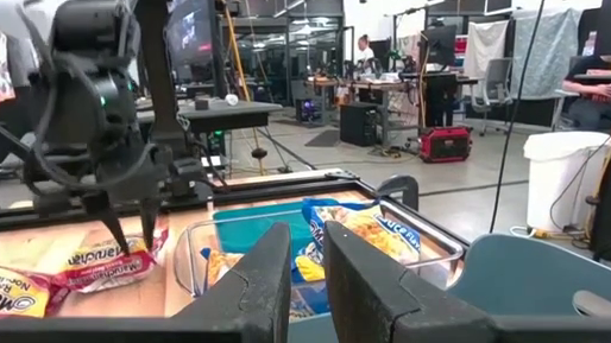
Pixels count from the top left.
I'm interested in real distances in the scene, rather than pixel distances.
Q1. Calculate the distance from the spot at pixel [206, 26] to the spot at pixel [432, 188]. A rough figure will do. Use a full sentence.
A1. The spot at pixel [432, 188] lies at a distance from the spot at pixel [206, 26] of about 2.5 meters.

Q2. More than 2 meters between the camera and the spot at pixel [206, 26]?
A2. no

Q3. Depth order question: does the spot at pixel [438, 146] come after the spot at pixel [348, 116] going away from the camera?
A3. no

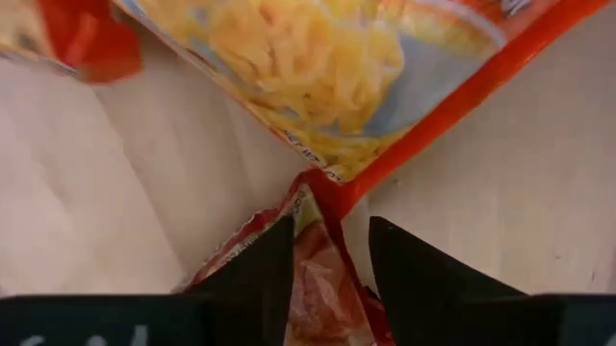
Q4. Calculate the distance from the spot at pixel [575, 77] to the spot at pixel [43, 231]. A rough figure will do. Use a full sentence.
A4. The spot at pixel [43, 231] lies at a distance from the spot at pixel [575, 77] of about 0.2 meters.

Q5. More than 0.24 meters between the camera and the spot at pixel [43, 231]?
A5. no

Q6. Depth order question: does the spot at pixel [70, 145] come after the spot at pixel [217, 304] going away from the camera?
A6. yes

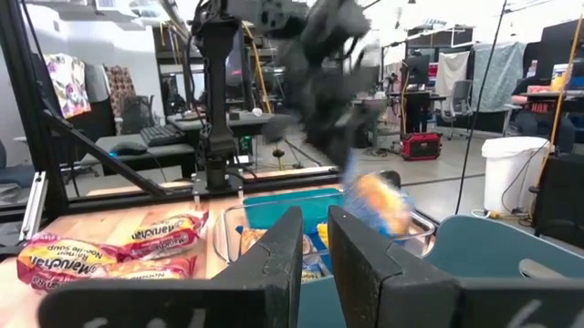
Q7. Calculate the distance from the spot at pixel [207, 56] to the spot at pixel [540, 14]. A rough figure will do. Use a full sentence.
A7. The spot at pixel [540, 14] lies at a distance from the spot at pixel [207, 56] of about 4.7 meters.

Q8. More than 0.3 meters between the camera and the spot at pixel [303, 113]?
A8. yes

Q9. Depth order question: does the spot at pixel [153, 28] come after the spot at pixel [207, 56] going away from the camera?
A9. yes

